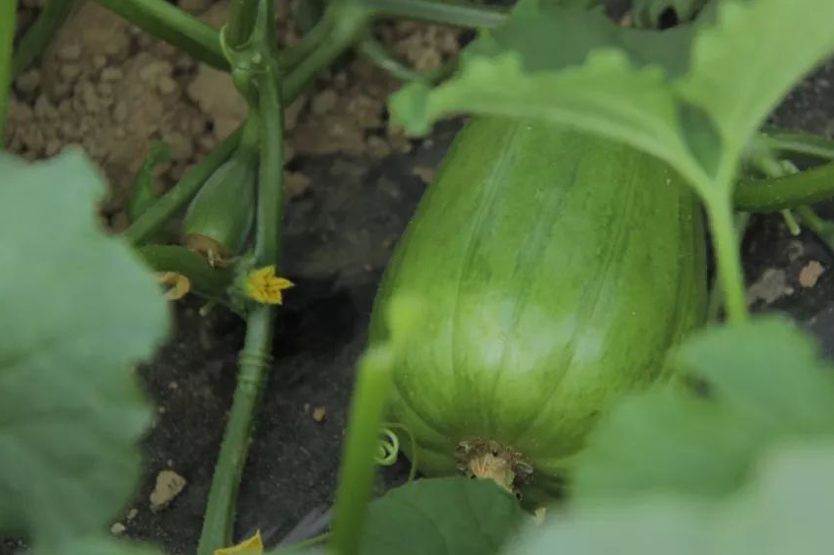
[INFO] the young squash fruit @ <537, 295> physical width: 0.108 metres.
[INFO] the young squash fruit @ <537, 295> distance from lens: 0.548 metres.
